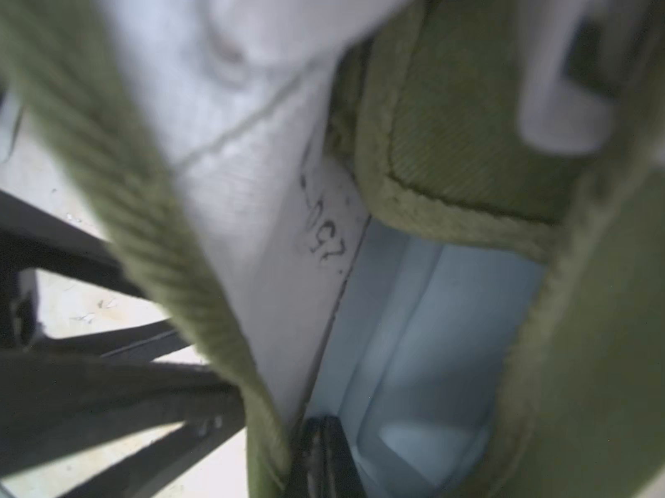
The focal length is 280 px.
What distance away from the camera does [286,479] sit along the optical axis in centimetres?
6.8

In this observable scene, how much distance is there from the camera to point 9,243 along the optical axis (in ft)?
0.208

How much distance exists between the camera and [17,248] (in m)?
0.065

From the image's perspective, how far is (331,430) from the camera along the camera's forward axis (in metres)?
0.082

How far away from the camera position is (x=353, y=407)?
0.102 m

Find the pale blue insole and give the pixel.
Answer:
(426, 344)

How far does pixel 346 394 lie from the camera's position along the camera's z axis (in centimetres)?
9.9

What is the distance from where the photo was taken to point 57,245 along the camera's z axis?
0.225 ft

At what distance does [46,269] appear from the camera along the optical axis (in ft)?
0.228
